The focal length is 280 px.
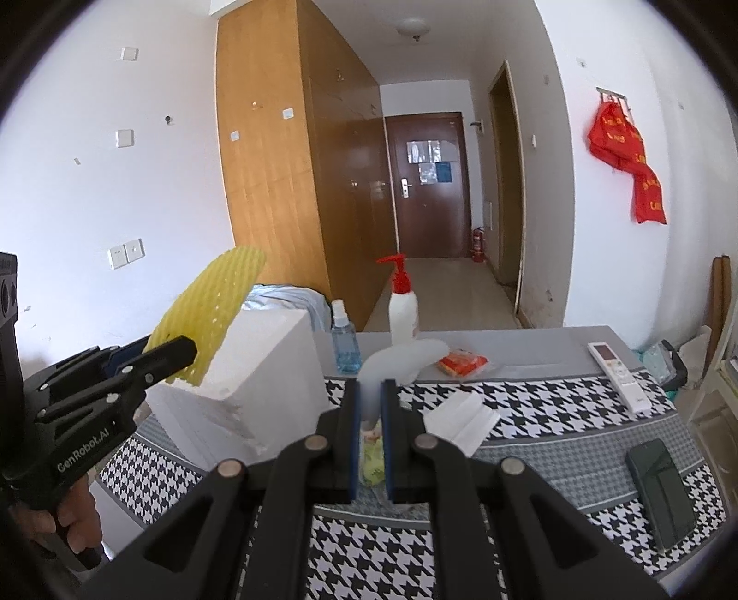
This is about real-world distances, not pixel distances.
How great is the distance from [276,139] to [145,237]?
81.5cm

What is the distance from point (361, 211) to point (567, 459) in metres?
2.166

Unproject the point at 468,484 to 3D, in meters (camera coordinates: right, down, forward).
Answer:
(0.025, 0.043, 0.059)

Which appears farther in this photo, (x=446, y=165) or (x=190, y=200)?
(x=446, y=165)

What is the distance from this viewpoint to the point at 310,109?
46.03 inches

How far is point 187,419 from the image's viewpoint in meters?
0.229

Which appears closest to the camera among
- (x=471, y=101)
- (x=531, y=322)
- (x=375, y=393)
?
(x=375, y=393)

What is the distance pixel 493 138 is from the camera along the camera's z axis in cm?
218.3

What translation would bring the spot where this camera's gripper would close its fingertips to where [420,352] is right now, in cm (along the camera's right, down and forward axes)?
(2.7, -1.5, 2.3)

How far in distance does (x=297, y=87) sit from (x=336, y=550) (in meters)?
1.669

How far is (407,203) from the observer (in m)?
3.552

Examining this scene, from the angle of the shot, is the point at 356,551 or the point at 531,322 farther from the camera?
the point at 531,322

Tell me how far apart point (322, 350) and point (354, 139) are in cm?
198.9

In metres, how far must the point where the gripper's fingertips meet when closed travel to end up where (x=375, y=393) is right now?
0.003

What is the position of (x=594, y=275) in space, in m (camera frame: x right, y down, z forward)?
(1.102, -0.188, 1.052)

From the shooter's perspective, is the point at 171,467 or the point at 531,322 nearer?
the point at 171,467

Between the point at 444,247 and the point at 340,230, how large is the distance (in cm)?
237.4

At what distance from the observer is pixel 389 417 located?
0.305 ft

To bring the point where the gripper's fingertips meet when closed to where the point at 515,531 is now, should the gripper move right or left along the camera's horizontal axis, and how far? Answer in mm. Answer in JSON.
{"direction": "right", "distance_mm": 33}

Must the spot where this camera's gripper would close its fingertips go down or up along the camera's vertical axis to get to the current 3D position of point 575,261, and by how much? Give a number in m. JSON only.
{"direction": "up", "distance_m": 0.285}

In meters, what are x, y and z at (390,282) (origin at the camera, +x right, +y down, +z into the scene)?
(0.241, -0.357, 3.156)

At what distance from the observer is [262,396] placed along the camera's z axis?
24.0 centimetres

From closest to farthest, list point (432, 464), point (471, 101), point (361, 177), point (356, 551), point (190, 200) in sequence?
point (432, 464) < point (356, 551) < point (190, 200) < point (361, 177) < point (471, 101)

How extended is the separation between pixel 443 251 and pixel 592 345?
350.2 cm

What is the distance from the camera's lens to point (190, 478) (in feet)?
0.907

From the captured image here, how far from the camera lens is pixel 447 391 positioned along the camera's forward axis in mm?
403

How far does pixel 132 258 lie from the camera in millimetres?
859
